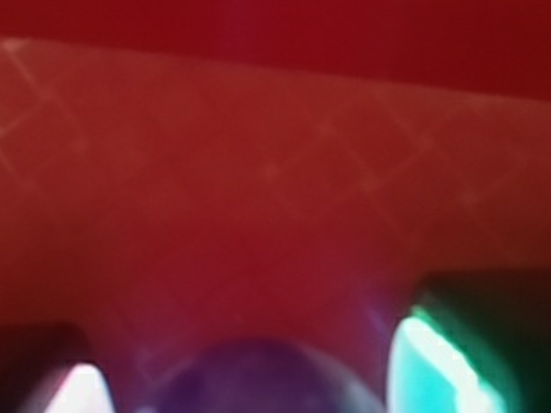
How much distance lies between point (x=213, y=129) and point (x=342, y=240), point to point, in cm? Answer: That's roughly 2 centimeters.
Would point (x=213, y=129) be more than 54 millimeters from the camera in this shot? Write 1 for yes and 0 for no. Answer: 1
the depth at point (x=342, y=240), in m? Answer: Maybe 0.07 meters.
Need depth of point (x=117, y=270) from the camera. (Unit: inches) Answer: Around 3 inches.
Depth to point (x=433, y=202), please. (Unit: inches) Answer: Depth: 3 inches.
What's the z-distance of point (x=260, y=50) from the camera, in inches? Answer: It's 3 inches away.
